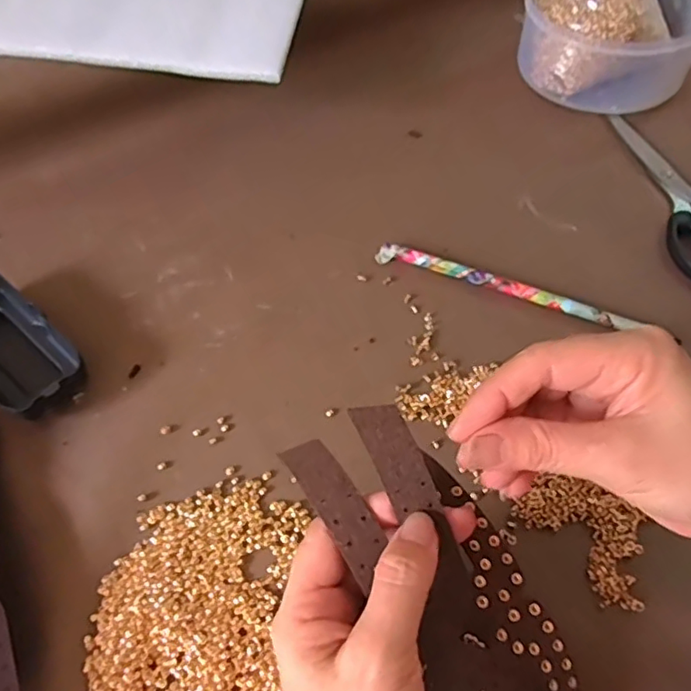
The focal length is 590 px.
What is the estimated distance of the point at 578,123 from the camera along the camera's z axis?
1.687 feet

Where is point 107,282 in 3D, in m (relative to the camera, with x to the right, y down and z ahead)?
(-0.161, -0.039, 0.413)

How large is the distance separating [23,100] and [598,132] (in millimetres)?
433

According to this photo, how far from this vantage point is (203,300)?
0.404 meters

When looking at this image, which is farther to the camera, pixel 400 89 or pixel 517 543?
pixel 400 89

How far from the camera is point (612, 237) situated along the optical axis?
0.441 meters

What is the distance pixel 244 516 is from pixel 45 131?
313mm

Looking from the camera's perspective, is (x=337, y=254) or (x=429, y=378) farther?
(x=337, y=254)

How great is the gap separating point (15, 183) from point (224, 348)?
202 millimetres

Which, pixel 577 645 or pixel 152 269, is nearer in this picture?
pixel 577 645

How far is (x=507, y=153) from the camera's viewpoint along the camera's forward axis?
0.489 meters

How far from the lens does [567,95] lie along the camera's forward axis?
52.3 cm

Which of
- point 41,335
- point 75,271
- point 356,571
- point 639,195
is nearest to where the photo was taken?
point 356,571

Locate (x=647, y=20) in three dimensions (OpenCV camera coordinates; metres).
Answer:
(0.243, -0.256, 0.512)

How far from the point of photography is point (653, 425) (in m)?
0.213

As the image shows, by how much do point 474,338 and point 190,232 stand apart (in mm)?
214

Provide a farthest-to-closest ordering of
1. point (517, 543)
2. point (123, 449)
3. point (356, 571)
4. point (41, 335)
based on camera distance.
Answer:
point (41, 335) > point (123, 449) > point (517, 543) > point (356, 571)

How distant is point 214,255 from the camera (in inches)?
16.80

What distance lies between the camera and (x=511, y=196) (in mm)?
465

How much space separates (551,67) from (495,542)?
42.1 centimetres

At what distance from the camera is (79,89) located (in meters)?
0.442

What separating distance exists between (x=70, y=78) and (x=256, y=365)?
245mm

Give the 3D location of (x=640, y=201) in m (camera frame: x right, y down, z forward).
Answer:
(0.220, -0.104, 0.458)
